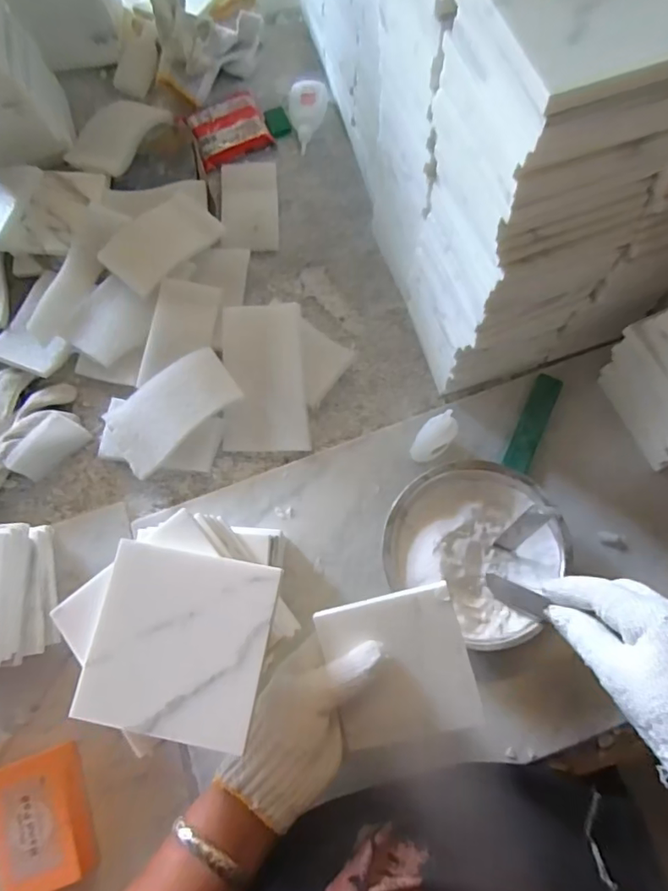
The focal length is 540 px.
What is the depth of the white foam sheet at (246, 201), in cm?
58.7
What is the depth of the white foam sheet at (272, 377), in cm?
52.1
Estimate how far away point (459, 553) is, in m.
0.439
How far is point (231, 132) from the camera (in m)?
0.613
